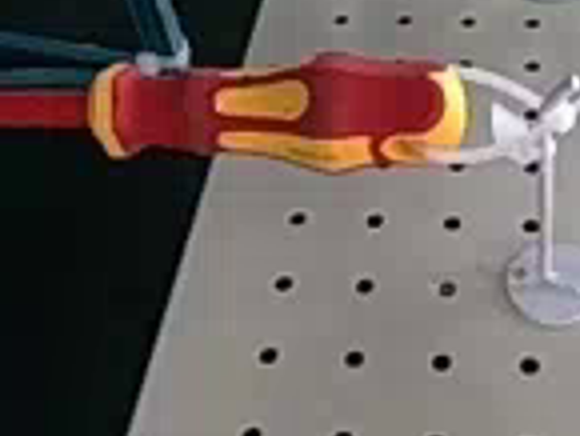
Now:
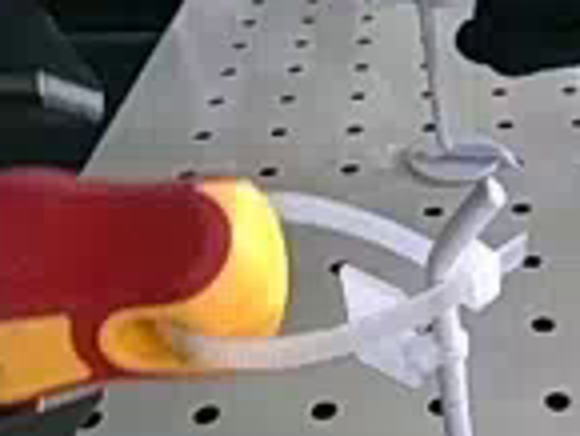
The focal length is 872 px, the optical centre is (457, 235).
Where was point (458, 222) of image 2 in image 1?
[555, 92]
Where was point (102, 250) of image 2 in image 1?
[384, 96]
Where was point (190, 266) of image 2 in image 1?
[426, 115]
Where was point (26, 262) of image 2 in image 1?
[349, 100]
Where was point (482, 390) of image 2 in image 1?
[558, 159]
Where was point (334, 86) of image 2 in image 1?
out of view
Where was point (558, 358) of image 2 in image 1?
out of view
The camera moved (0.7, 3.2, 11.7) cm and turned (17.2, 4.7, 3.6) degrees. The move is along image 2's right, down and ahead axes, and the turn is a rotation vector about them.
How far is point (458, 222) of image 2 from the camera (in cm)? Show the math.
Same point in image 1: (555, 92)
Lens distortion: small
Corrected for the turn = (555, 92) rotated by (-17.2, -4.7, -3.6) degrees = (481, 352)
Disparity in y = 352 - 222 = 130 px
Pixels from centre = 352 - 235 = 117 px
Depth = (focal length · move down - pixels from centre · move ahead) / disparity = (872 · 3.2 - 117 · 11.7) / 130 = (2790.4 - 1368.9) / 130 = 1421.5 / 130 = 10.9 cm
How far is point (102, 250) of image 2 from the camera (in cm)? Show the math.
Same point in image 1: (384, 96)
Lens distortion: small
Corrected for the turn = (384, 96) rotated by (-17.2, -4.7, -3.6) degrees = (311, 367)
Disparity in x = 311 - 102 = 209 px
Pixels from centre = 311 - 457 = -146 px
Depth = (focal length · move right - pixels from centre · move ahead) / disparity = (872 · 0.7 - (-146) · 11.7) / 209 = (610.4 - (-1708.2)) / 209 = 2318.6 / 209 = 11.1 cm
